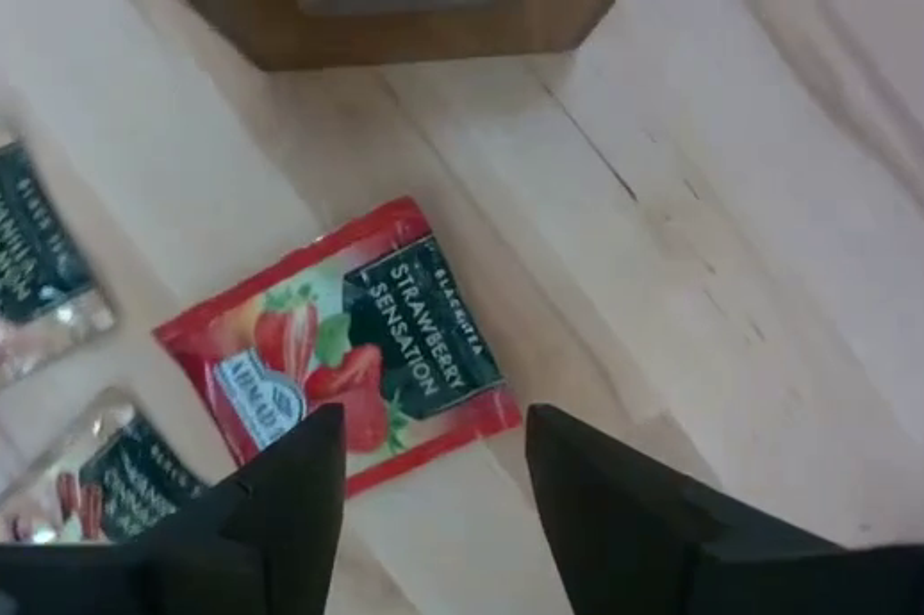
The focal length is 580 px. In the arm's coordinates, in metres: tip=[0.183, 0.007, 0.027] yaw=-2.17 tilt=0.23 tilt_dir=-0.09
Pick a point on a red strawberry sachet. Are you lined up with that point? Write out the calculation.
Red strawberry sachet: pixel (338, 369)
Spot straight below the gripper: (441, 372)
Error right in the image: about -0.027 m
Error up in the image: about 0.000 m
Image right, in the arm's axes = (cos(yaw), sin(yaw)) = (cos(-2.17), sin(-2.17)) = (-0.564, -0.826)
Image up, in the arm's axes = (-sin(yaw), cos(yaw)) = (0.826, -0.564)
Move = error right * image right + error up * image up = -0.027 * (-0.564, -0.826) + 0.000 * (0.826, -0.564) = (0.015, 0.022) m
New position = tip + move = (0.183, 0.007) + (0.015, 0.022) = (0.198, 0.029) m
Distance to move = sqrt(0.015^2 + 0.022^2) = 0.027 m
Lined up (within 0.02 m)? 0.027 >= 0.02, so no
